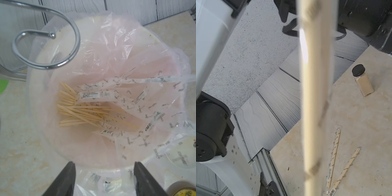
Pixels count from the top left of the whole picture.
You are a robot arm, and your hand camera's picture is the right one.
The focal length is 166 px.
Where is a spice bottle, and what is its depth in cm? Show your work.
Pixel: (363, 80)
Edges: (356, 65), (368, 94)
Apparent span = sqrt((368 - 356)**2 + (94 - 65)**2) = 31 px
True span ~ 11.0 cm
Distance = focal length * true span / apparent span = 166 * 11.0 / 31 = 58.9 cm
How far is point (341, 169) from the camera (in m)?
0.494
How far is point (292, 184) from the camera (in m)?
0.560
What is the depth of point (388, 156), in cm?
44.2
